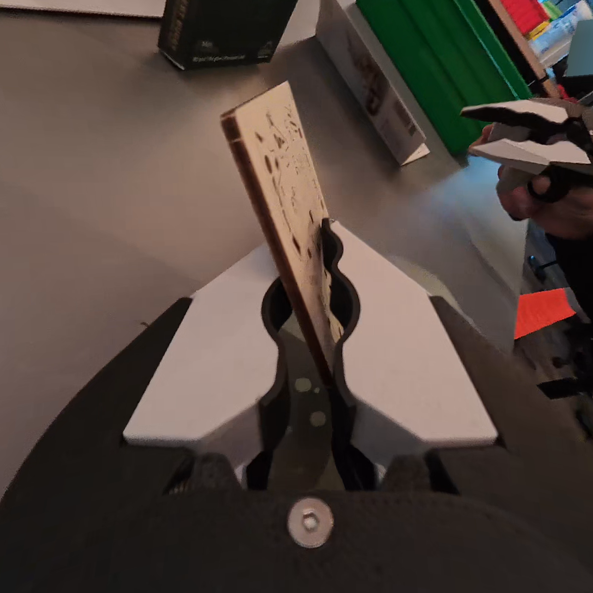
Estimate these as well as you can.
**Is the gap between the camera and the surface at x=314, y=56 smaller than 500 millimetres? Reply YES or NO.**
YES

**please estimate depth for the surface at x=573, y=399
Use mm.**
about 2511 millimetres

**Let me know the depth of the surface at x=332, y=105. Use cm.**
about 33.3 centimetres

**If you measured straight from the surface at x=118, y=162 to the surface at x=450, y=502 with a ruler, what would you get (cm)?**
about 18.7 centimetres

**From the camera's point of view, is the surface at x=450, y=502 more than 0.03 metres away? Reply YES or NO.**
YES

